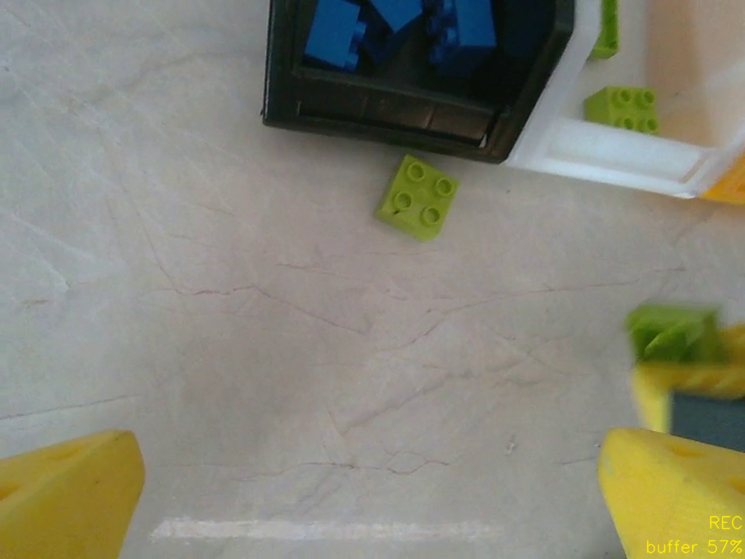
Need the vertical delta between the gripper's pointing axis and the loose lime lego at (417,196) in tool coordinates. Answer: 1.0cm up
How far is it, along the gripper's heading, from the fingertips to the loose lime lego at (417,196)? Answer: Approximately 15.5cm
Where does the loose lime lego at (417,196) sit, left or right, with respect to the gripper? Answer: Right
